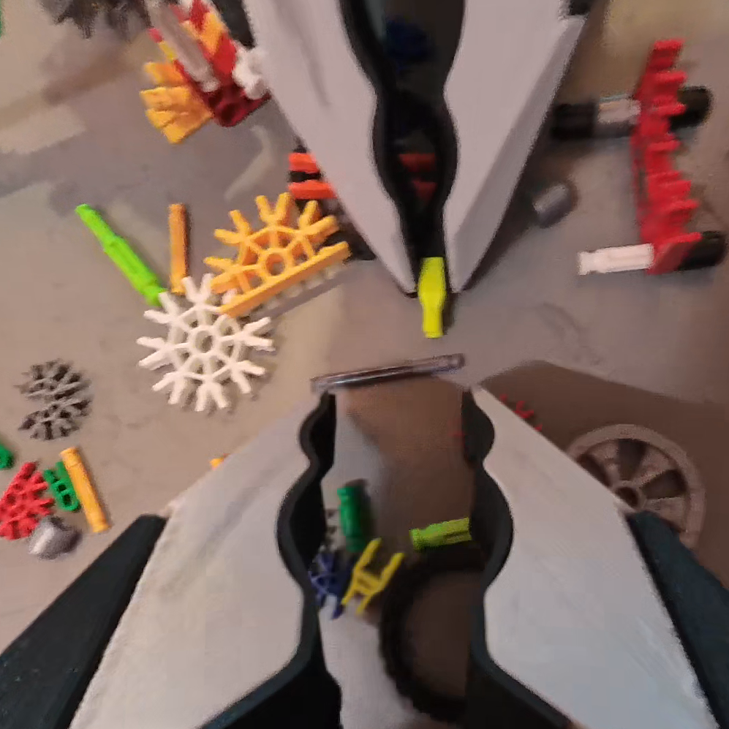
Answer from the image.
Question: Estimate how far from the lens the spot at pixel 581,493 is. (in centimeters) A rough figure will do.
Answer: Around 9 centimeters.

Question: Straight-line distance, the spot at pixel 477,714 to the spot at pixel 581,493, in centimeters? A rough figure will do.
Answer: Just about 4 centimeters.

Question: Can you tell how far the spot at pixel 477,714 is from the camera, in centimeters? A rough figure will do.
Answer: 7 centimeters or so.

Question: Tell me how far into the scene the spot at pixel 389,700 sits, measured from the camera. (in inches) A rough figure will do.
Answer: Maybe 6 inches.

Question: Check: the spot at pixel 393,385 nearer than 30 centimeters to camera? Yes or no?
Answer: Yes.

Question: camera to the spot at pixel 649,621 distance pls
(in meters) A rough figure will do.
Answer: The spot at pixel 649,621 sits about 0.07 meters away.

